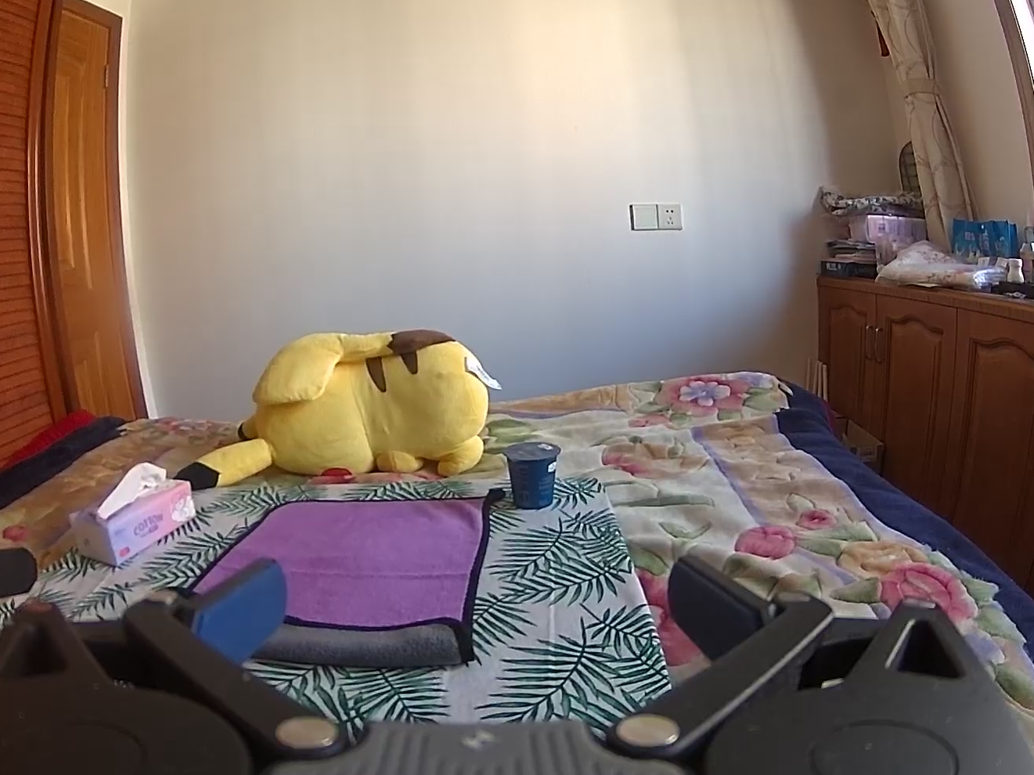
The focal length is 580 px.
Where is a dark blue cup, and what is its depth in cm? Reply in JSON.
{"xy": [531, 462], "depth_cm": 67.3}
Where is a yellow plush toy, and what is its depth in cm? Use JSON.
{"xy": [358, 402], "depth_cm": 89.7}
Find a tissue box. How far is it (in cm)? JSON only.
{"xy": [109, 540], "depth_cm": 56.1}
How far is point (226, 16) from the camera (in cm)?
162.8
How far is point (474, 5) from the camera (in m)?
1.58
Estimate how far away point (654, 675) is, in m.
0.38
